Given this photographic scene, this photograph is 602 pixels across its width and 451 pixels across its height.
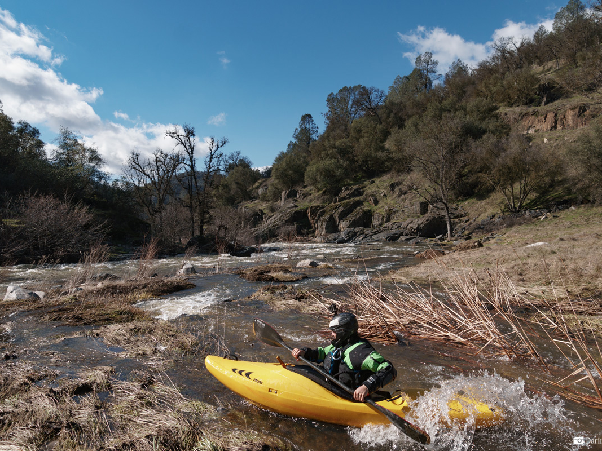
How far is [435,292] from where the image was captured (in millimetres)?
7461

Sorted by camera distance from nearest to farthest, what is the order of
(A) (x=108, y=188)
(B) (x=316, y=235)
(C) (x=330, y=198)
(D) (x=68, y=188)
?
(D) (x=68, y=188)
(A) (x=108, y=188)
(B) (x=316, y=235)
(C) (x=330, y=198)

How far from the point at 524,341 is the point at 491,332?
0.38 m

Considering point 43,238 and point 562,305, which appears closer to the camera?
point 562,305

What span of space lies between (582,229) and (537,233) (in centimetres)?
170

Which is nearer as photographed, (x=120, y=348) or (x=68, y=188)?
(x=120, y=348)

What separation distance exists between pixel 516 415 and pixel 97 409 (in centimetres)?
422

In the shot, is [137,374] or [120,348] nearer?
[137,374]

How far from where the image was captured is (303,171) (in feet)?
165

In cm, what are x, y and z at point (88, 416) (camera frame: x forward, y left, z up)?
(290, 206, -186)

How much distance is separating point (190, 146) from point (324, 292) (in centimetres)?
2025

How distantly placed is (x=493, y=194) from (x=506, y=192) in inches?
68.3

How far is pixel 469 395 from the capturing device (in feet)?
9.82

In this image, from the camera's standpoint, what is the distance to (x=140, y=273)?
1033 cm

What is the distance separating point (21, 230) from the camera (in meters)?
14.0

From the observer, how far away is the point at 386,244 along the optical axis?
21.9 m

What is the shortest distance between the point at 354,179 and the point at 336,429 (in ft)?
138

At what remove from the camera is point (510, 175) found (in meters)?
20.7

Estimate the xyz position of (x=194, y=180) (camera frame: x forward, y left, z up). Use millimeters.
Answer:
(24578, 8778, 3733)

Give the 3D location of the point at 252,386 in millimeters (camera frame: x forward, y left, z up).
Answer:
(3364, 549, -1836)

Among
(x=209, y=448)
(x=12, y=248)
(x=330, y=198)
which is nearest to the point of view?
(x=209, y=448)

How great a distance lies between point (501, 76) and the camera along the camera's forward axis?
38844 millimetres

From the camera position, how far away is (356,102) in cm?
5336
